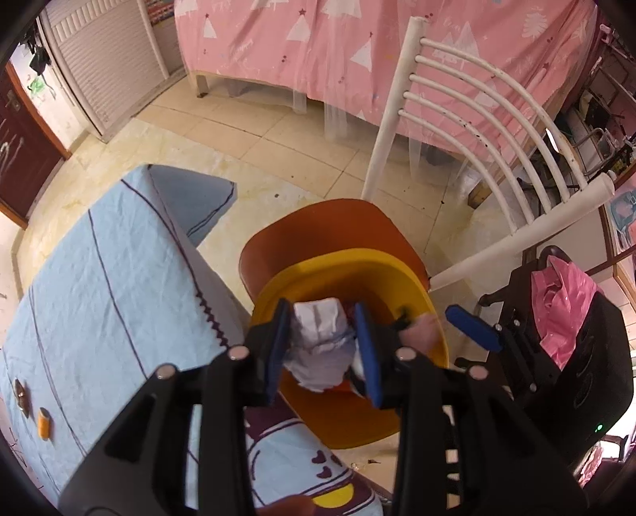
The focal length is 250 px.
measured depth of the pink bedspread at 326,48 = 785mm
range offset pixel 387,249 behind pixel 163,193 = 288mm
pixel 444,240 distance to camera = 1023mm
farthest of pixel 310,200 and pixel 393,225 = pixel 310,200
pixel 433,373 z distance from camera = 65mm
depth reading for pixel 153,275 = 158mm
